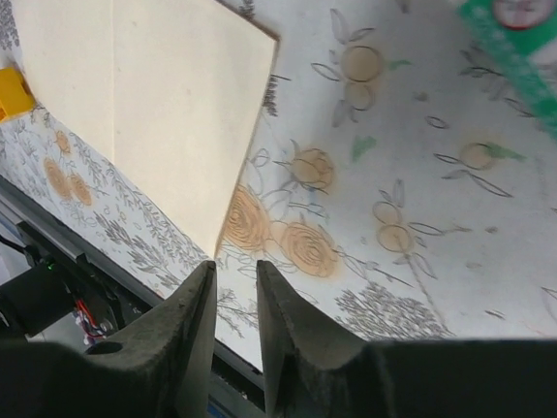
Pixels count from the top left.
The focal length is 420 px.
**Question:** 10 centimeters: is point [218, 252] farther than that from the camera?
[A] Yes
[B] No
**Answer:** [A] Yes

**Question:** 23 centimeters: is point [327, 115] farther than that from the camera?
[A] No
[B] Yes
**Answer:** [A] No

**Question:** 80 centimeters: is point [108, 223] farther than that from the camera?
[A] No
[B] Yes
**Answer:** [A] No

**Question:** 30 centimeters: is point [367, 208] farther than that from the camera?
[A] No
[B] Yes
**Answer:** [A] No

**Question:** 20 centimeters: is point [24, 203] farther than that from the camera?
[A] Yes
[B] No
**Answer:** [A] Yes

